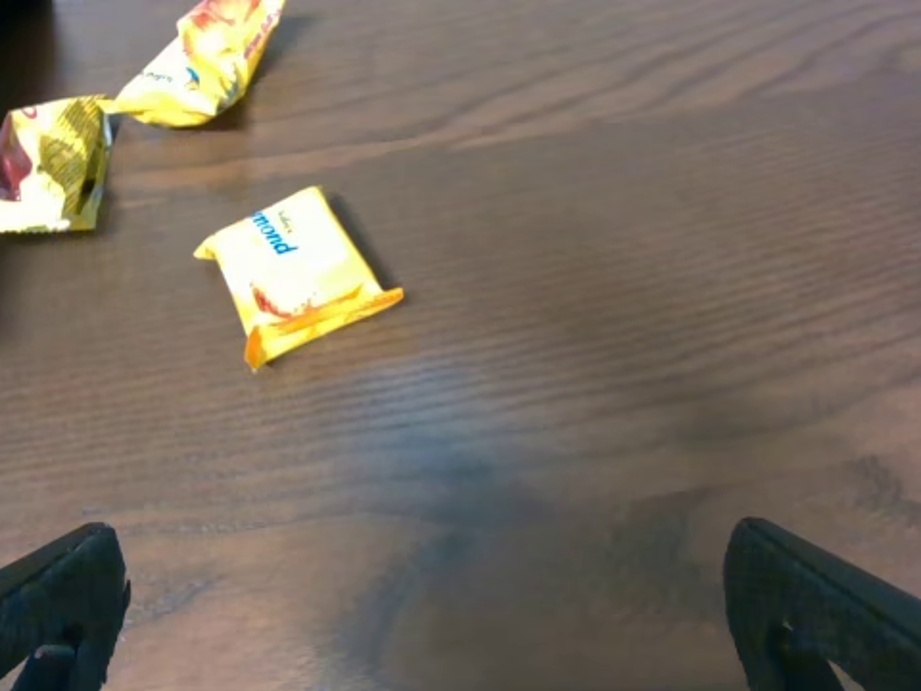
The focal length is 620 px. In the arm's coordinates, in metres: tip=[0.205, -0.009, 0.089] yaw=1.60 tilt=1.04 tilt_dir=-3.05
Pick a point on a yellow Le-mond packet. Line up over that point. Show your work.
Yellow Le-mond packet: pixel (302, 285)
Spot straight below the gripper: (451, 666)
Offset right in the picture ≈ -0.050 m
Offset up in the picture ≈ 0.122 m
Picture right, in the arm's axes = (cos(yaw), sin(yaw)) = (cos(1.60), sin(1.60)) = (-0.029, 1.000)
Picture up, in the arm's axes = (-sin(yaw), cos(yaw)) = (-1.000, -0.029)
Move = offset right · picture right + offset up · picture up = -0.050 · (-0.029, 1.000) + 0.122 · (-1.000, -0.029) = (-0.121, -0.054) m
Goal = tip + move = (0.205, -0.009) + (-0.121, -0.054) = (0.084, -0.063) m
Distance to move = √((-0.121)² + (-0.054)²) = 0.133 m
Already lined up (within 0.02 m)? 0.133 ≥ 0.02, so no
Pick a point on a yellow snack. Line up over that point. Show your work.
Yellow snack: pixel (39, 192)
Spot straight below the gripper: (451, 666)
Offset right in the picture ≈ -0.167 m
Offset up in the picture ≈ 0.174 m
Picture right, in the arm's axes = (cos(yaw), sin(yaw)) = (cos(1.60), sin(1.60)) = (-0.029, 1.000)
Picture up, in the arm's axes = (-sin(yaw), cos(yaw)) = (-1.000, -0.029)
Move = offset right · picture right + offset up · picture up = -0.167 · (-0.029, 1.000) + 0.174 · (-1.000, -0.029) = (-0.169, -0.172) m
Goal = tip + move = (0.205, -0.009) + (-0.169, -0.172) = (0.036, -0.181) m
Distance to move = √((-0.169)² + (-0.172)²) = 0.241 m
Already lined up (within 0.02 m)? 0.241 ≥ 0.02, so no
